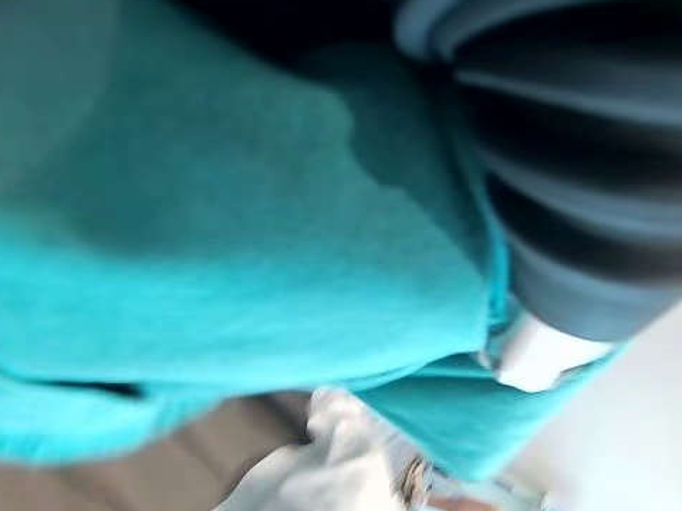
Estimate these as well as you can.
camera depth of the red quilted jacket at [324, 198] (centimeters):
no red quilted jacket in view
